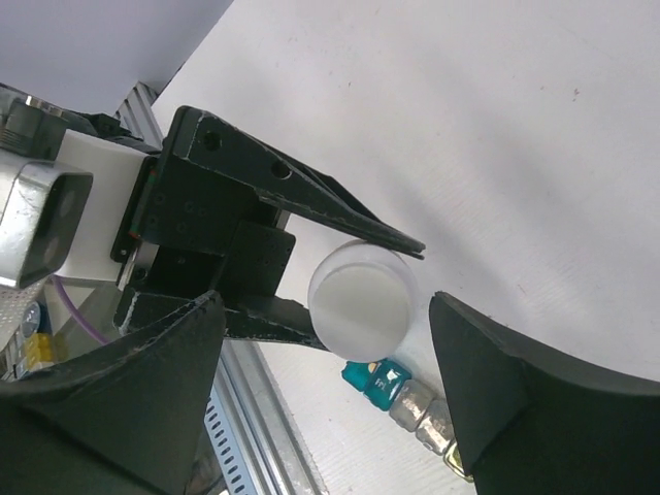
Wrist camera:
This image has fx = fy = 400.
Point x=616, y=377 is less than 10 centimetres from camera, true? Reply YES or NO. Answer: YES
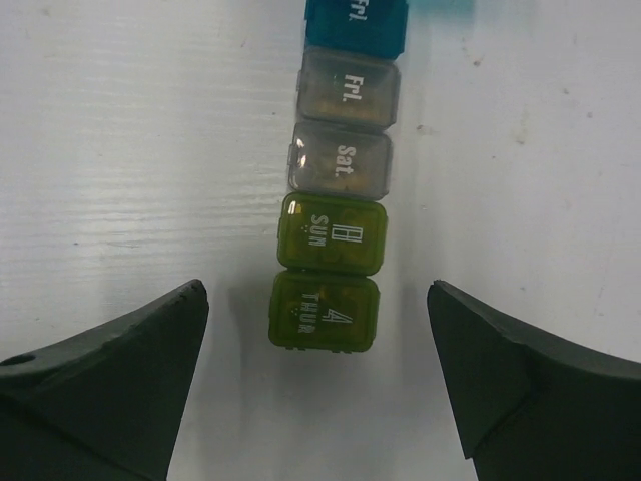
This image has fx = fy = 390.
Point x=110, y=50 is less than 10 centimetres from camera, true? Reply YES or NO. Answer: NO
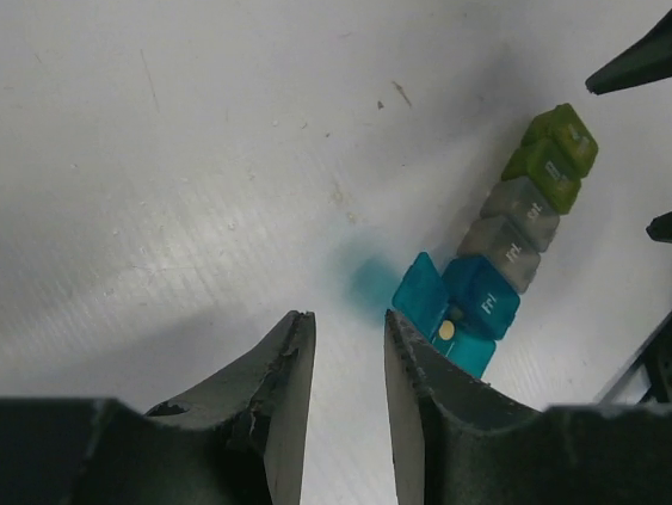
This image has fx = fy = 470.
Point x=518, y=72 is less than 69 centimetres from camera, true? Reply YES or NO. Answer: YES
